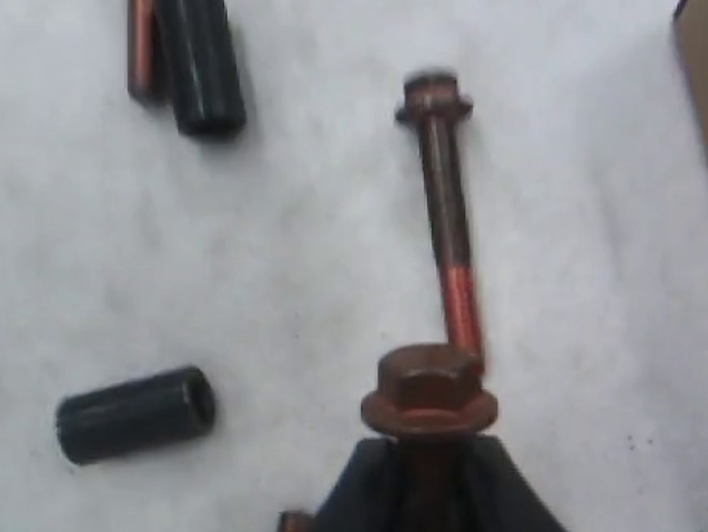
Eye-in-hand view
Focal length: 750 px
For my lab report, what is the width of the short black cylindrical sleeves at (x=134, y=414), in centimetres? 2 centimetres.
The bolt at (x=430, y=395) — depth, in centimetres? 10 centimetres.
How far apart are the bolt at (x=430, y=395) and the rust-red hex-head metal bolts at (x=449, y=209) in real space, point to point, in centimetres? 9 centimetres.
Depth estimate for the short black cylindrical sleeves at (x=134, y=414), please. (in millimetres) 189 millimetres.
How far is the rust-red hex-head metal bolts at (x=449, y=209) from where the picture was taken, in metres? 0.19 metres.
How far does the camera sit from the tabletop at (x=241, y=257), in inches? 8 inches.
